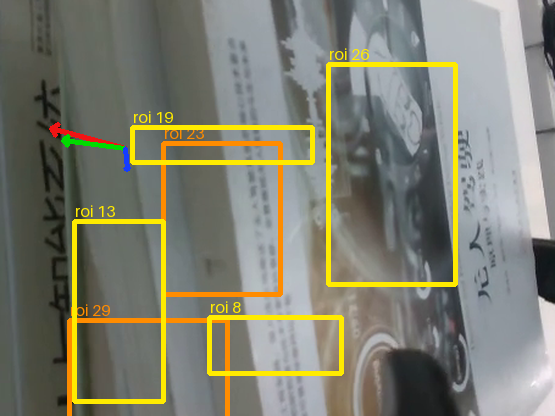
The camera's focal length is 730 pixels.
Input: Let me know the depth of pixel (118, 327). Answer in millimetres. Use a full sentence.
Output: From where the picture was taken, pixel (118, 327) is about 176 mm away.
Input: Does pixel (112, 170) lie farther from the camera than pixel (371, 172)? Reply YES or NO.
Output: NO.
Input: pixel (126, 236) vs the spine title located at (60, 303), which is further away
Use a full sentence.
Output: Measured from the camera, the farther of pixel (126, 236) and the spine title located at (60, 303) is the spine title located at (60, 303).
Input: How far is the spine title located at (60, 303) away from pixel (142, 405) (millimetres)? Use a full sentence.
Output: Going straight from the spine title located at (60, 303) to pixel (142, 405) covers 77 mm.
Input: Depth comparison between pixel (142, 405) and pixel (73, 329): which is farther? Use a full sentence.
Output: When pixel (142, 405) and pixel (73, 329) are compared by camera distance, the farther is pixel (73, 329).
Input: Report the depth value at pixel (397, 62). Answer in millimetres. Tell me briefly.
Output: The depth at pixel (397, 62) is 269 mm.
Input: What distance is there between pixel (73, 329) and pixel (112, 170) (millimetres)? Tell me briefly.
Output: The distance from pixel (73, 329) to pixel (112, 170) is 86 mm.
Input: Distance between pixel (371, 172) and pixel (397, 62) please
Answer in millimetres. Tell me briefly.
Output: Pixel (371, 172) and pixel (397, 62) are 52 mm apart.
